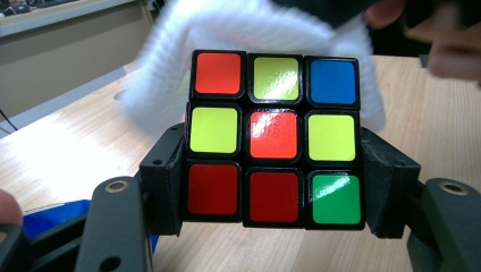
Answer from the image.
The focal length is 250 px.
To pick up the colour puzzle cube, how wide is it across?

0.057 meters.

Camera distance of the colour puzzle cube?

0.080 meters.

